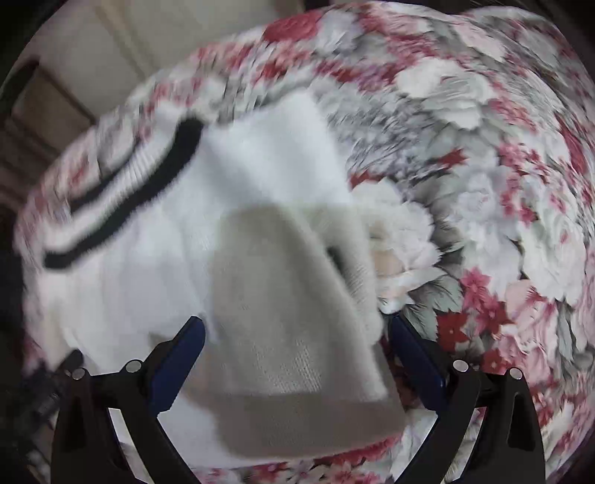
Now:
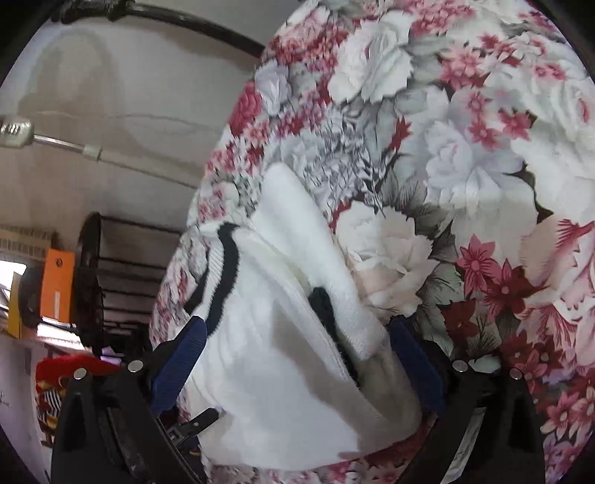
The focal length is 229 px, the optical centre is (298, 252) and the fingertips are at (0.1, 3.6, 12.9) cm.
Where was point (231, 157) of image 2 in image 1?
[242, 56]
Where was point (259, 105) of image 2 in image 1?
[312, 34]
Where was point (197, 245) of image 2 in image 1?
[126, 131]
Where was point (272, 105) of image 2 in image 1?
[324, 43]
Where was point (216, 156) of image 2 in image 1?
[226, 46]
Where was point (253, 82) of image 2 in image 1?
[322, 14]
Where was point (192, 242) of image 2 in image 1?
[121, 122]
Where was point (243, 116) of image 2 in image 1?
[289, 30]
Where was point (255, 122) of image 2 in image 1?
[297, 43]
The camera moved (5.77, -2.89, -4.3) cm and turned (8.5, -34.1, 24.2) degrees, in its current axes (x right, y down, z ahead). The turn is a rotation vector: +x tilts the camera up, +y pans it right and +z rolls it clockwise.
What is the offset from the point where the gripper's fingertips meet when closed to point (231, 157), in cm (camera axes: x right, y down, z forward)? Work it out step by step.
Match in image 1: (242, 56)
Lens distortion: too large to triangulate
Depth ≈ 23.1 cm
Right of the camera ≈ -7.4 cm
Down from the camera ≈ -10.5 cm
From the fingertips = (right, down, depth) - fingertips = (-7.4, -10.5, 23.1) - (0.1, 3.6, 12.9) = (-7.5, -14.1, 10.2) cm
Between the fingers? no
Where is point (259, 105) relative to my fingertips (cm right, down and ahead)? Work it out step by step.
Match in image 1: (312, 34)
Lens distortion: too large to triangulate
Depth ≈ 19.7 cm
Right of the camera ≈ -3.9 cm
Down from the camera ≈ -15.0 cm
From the fingertips = (right, down, depth) - fingertips = (-3.9, -15.0, 19.7) - (0.1, 3.6, 12.9) = (-4.0, -18.6, 6.8) cm
Between the fingers? no
